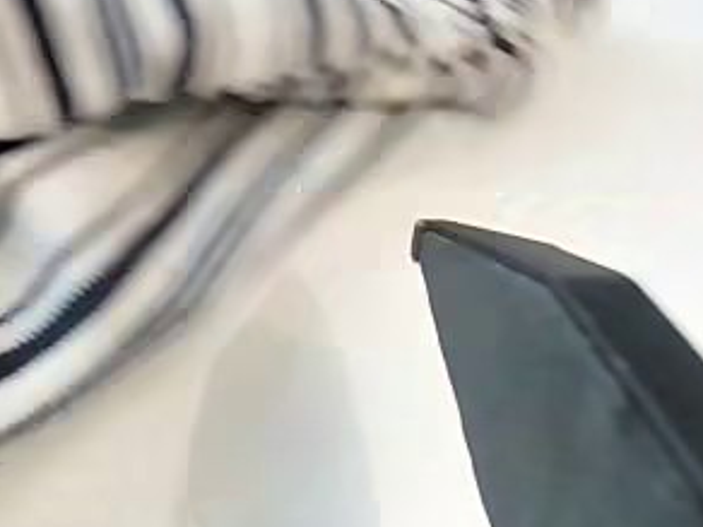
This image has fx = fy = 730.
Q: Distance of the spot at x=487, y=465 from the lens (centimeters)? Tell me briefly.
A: The estimated depth of the spot at x=487, y=465 from the camera is 9.0 cm.
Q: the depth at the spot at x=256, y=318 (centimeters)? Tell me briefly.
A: In this image, the depth of the spot at x=256, y=318 is roughly 12.1 cm.
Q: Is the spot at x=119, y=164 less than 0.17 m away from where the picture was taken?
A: Yes
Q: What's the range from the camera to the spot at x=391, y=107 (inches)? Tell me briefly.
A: From the lens, the spot at x=391, y=107 is about 6.3 in away.
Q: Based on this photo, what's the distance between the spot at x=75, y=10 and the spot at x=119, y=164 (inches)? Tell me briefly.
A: distance from the spot at x=75, y=10 to the spot at x=119, y=164 is roughly 1.0 in
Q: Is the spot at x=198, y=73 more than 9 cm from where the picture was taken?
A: Yes
